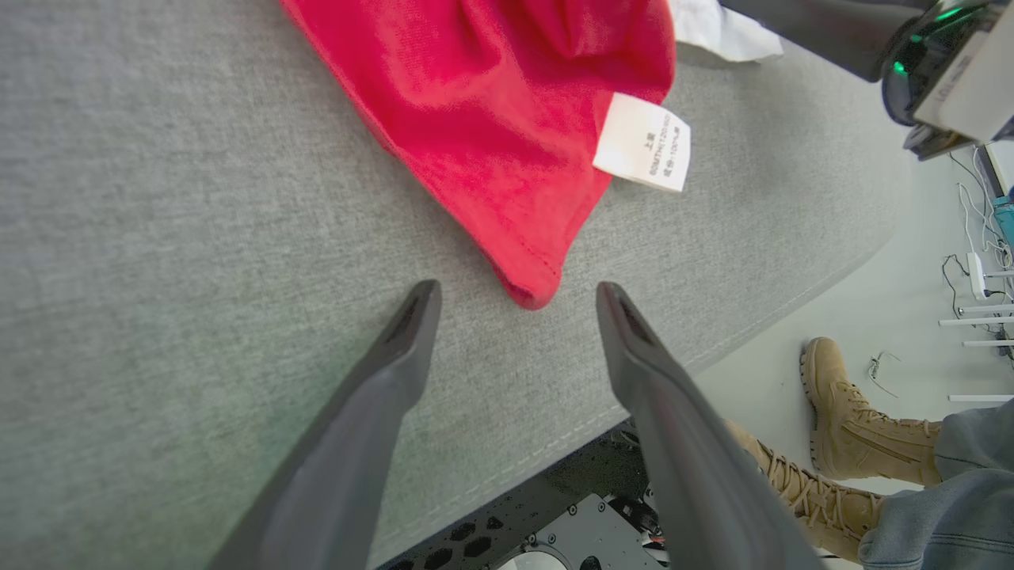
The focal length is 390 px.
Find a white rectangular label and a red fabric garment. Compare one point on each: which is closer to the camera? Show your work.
White rectangular label: pixel (644, 142), depth ≈ 13.2 cm
Red fabric garment: pixel (491, 112), depth ≈ 10.6 cm
Compare the depths: 10.6 < 13.2
Closer: red fabric garment
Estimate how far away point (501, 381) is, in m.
0.12
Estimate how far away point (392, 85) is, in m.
0.10
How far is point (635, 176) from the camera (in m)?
0.13
